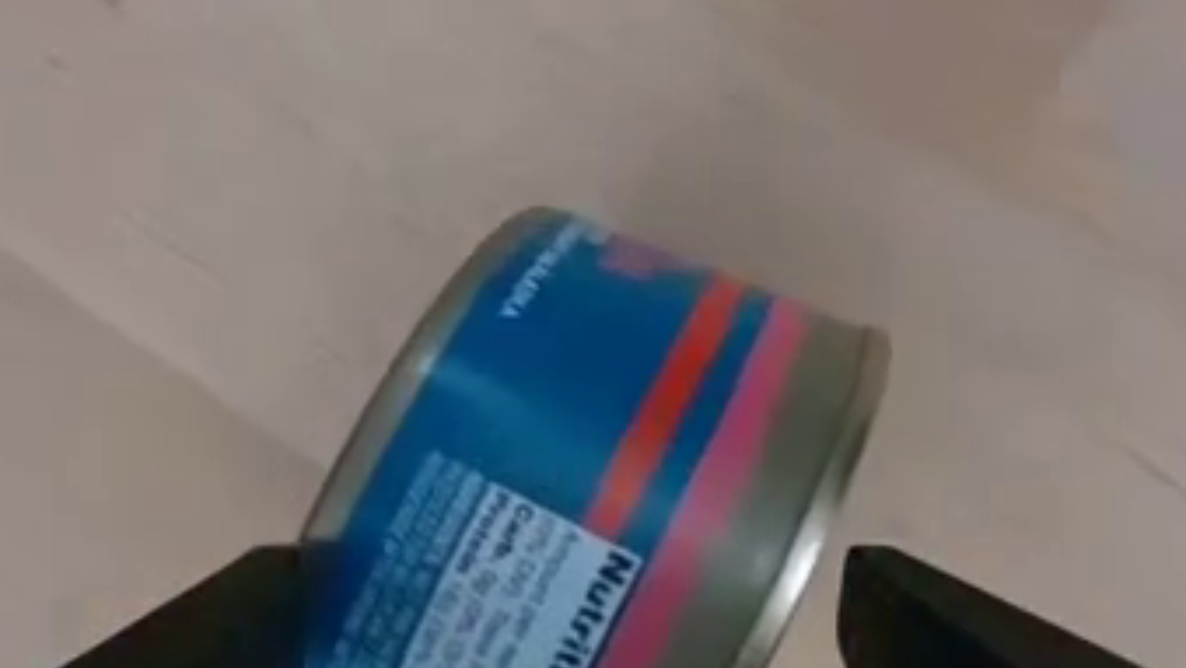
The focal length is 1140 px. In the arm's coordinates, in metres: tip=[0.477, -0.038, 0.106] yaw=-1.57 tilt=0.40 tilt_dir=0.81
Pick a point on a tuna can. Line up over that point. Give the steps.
Tuna can: pixel (572, 515)
Where the gripper would land: (559, 592)
Error right in the image ≈ 0.003 m
Error up in the image ≈ 0.008 m
Image right, in the arm's axes = (cos(yaw), sin(yaw)) = (cos(-1.57), sin(-1.57)) = (0.001, -1.000)
Image up, in the arm's axes = (-sin(yaw), cos(yaw)) = (1.000, 0.001)
Move = error right · image right + error up · image up = 0.003 · (0.001, -1.000) + 0.008 · (1.000, 0.001) = (0.008, -0.003) m
Target = tip + move = (0.477, -0.038) + (0.008, -0.003) = (0.485, -0.041) m
Length of the move = √(0.008² + (-0.003)²) = 0.009 m
Already lined up (within 0.02 m)? 0.009 < 0.02, so yes
